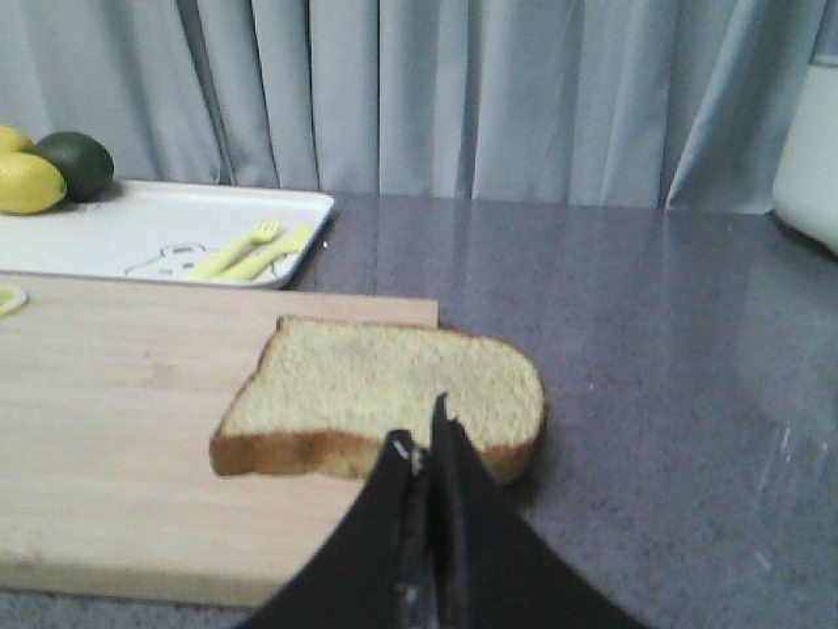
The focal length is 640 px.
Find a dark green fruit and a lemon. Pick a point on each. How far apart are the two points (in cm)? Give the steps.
Dark green fruit: at (80, 157), depth ≈ 63.9 cm
Lemon: at (33, 186), depth ≈ 60.1 cm
Gap in the image plane ≈ 4.2 cm
Depth gap = 63.9 − 60.1 = 3.8 cm
Straight-line distance = √(gap in the image plane² + depth gap²) = √(4.2² + 3.8²) = 5.7 cm
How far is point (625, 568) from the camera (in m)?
0.251
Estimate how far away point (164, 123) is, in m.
0.765
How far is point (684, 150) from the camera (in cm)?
72.7
